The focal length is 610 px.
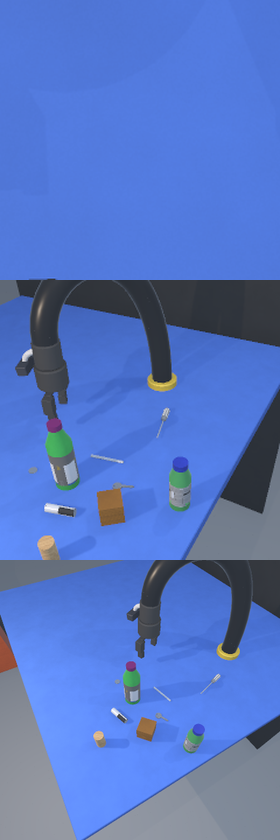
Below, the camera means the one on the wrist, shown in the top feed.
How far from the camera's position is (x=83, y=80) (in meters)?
0.18

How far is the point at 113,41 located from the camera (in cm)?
18.0

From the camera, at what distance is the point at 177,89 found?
17.9 centimetres

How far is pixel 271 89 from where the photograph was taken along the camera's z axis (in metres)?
0.18
